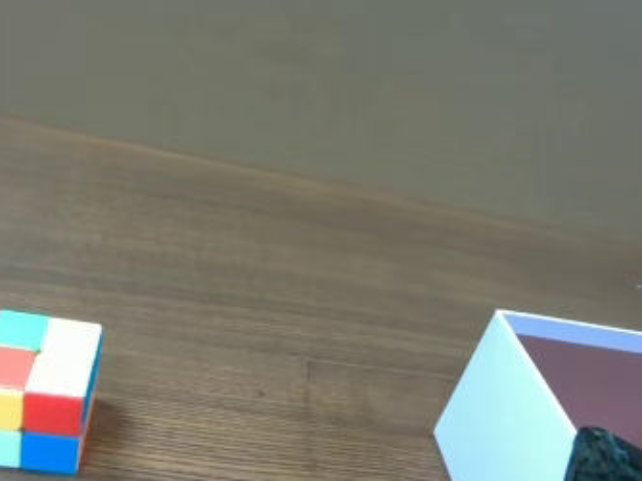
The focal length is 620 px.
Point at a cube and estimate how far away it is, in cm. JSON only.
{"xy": [33, 370], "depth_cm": 26.2}
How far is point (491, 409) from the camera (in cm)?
30.1
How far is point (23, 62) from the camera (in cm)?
56.3
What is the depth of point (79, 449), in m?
0.278
